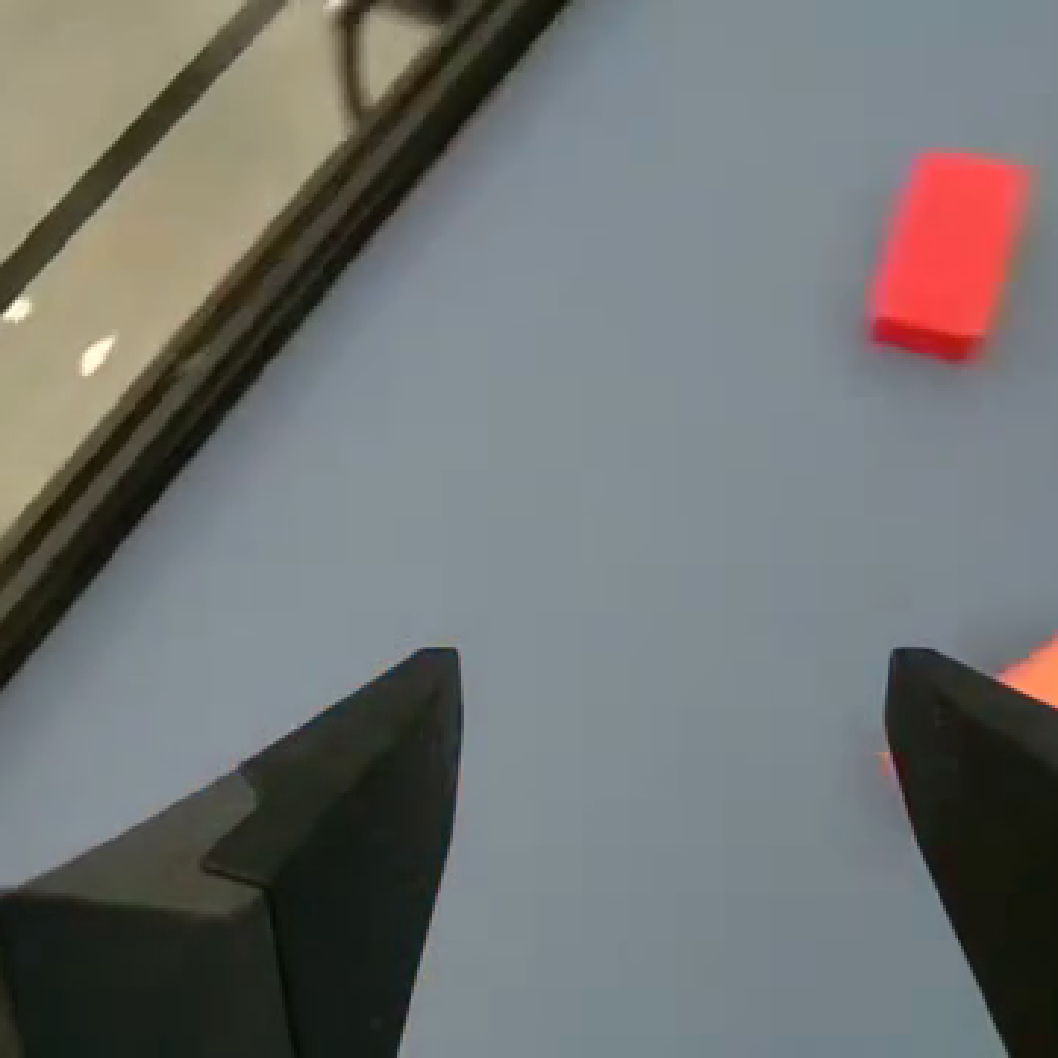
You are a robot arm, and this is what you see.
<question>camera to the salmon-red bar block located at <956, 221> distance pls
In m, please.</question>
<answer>From where the picture was taken, the salmon-red bar block located at <956, 221> is about 0.272 meters away.</answer>
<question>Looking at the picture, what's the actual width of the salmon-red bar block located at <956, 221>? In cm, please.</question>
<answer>The width across the salmon-red bar block located at <956, 221> works out to 3.3 centimeters.</answer>
